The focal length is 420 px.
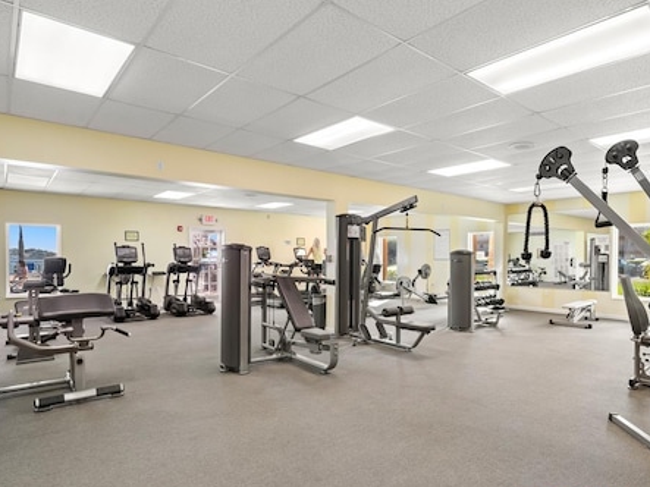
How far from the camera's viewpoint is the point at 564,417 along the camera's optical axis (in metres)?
2.95

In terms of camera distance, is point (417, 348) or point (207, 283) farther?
point (207, 283)

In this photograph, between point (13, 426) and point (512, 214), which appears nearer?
point (13, 426)

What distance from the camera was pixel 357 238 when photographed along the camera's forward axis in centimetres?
590

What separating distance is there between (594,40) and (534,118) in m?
1.41

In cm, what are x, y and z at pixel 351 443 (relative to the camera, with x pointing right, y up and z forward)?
(18, -129, 269)

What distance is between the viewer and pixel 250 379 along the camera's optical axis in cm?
426

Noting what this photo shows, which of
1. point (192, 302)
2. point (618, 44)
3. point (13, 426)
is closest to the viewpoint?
point (618, 44)

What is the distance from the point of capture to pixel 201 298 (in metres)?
9.49

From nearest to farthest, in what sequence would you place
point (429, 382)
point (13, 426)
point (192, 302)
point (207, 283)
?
point (13, 426) → point (429, 382) → point (192, 302) → point (207, 283)

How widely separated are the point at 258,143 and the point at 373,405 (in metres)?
3.38

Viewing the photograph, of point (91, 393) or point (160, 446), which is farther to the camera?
point (91, 393)

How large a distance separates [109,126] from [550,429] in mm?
5046

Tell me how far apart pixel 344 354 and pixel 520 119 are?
336 cm

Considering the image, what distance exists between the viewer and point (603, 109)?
3551mm

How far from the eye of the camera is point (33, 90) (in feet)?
12.9

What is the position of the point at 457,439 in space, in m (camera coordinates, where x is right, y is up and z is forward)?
(0.89, -1.30, 2.68)

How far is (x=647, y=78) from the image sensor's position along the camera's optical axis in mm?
2912

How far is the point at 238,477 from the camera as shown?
236 cm

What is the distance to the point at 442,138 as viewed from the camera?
4.80 metres

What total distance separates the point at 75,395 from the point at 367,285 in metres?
3.45

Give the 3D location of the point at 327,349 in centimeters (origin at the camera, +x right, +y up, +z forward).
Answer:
(6, -124, 490)

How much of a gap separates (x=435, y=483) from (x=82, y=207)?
32.1 feet
